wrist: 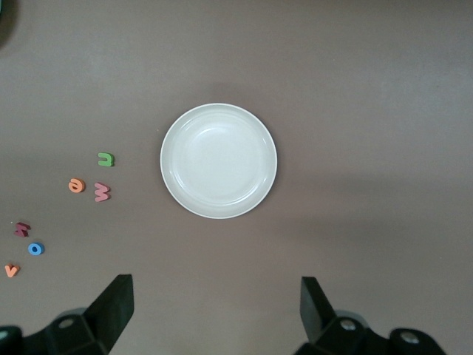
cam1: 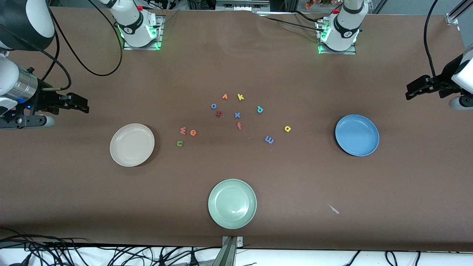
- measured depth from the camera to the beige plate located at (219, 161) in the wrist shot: 50.6 centimetres
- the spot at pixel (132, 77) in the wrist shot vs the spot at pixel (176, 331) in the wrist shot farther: the spot at pixel (176, 331) in the wrist shot
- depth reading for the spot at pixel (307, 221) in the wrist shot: 52.9 centimetres
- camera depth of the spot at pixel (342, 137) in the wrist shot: 49.5 centimetres
